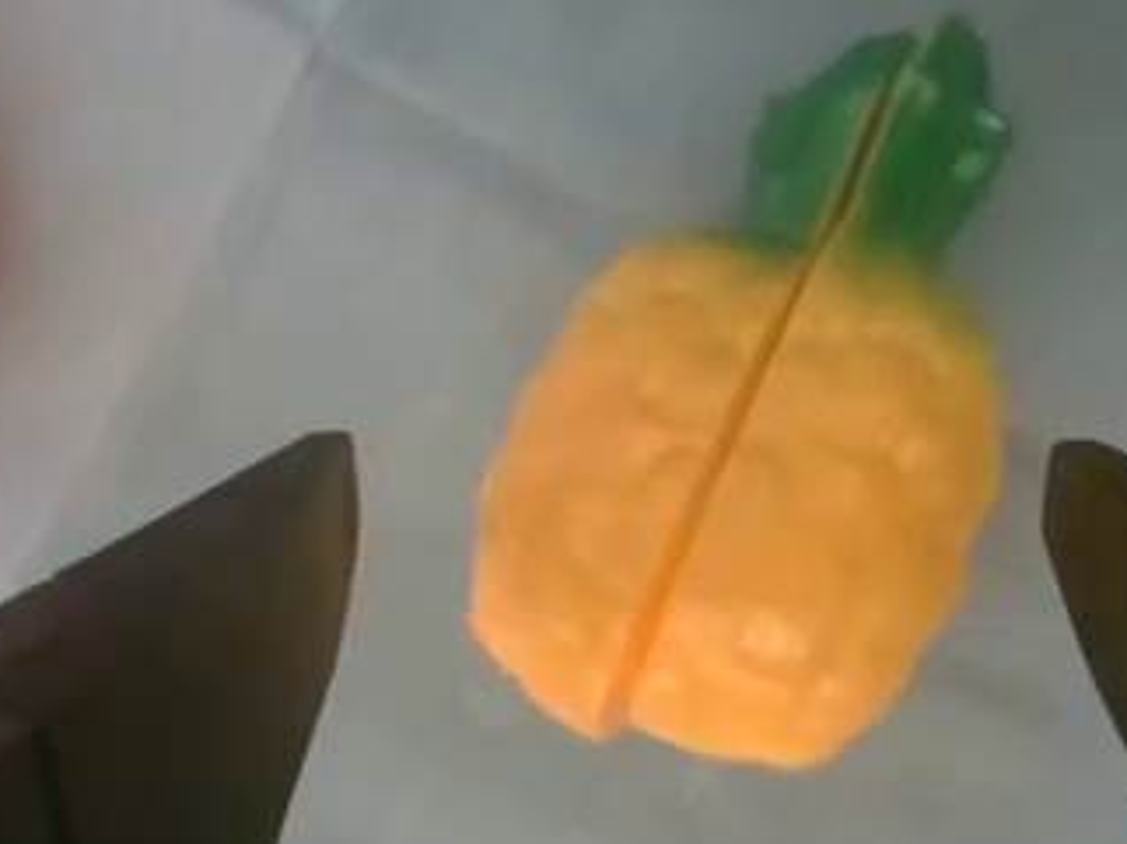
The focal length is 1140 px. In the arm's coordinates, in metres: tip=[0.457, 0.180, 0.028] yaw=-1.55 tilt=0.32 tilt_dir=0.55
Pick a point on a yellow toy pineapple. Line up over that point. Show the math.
Yellow toy pineapple: at (747, 502)
Going straight down, the gripper lands at: (729, 478)
Error right in the image ≈ 0.002 m
Error up in the image ≈ -0.001 m
Image right, in the arm's axes = (cos(yaw), sin(yaw)) = (cos(-1.55), sin(-1.55)) = (0.021, -1.000)
Image up, in the arm's axes = (-sin(yaw), cos(yaw)) = (1.000, 0.021)
Move = error right × image right + error up × image up = 0.002 × (0.021, -1.000) + (-0.001) × (1.000, 0.021) = (-0.001, -0.002) m
Goal = tip + move = (0.457, 0.180) + (-0.001, -0.002) = (0.456, 0.178) m
Length of the move = √((-0.001)² + (-0.002)²) = 0.002 m
Lined up to begin with (within 0.02 m)? 0.002 < 0.02, so yes
